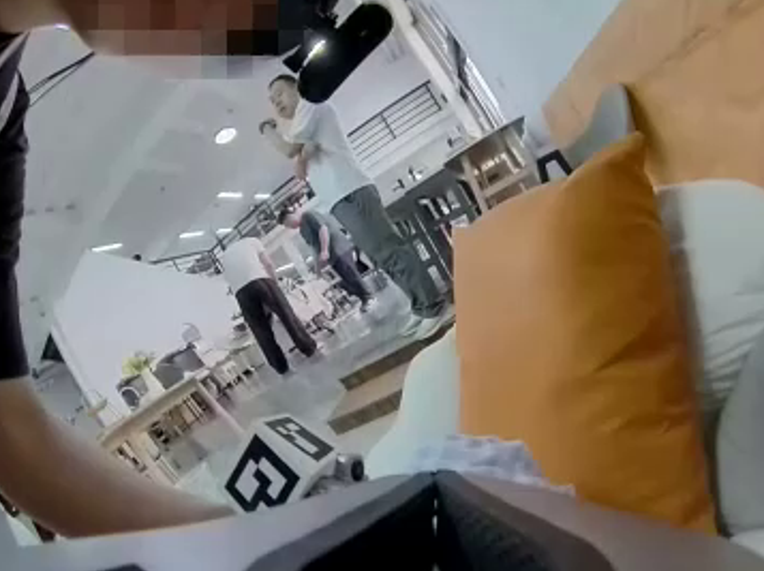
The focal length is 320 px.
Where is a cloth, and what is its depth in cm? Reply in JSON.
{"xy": [360, 210], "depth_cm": 164.3}
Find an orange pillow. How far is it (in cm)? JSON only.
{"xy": [574, 366], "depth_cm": 34.7}
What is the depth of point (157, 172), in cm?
468.1
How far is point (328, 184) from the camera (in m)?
1.62
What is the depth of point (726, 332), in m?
0.30
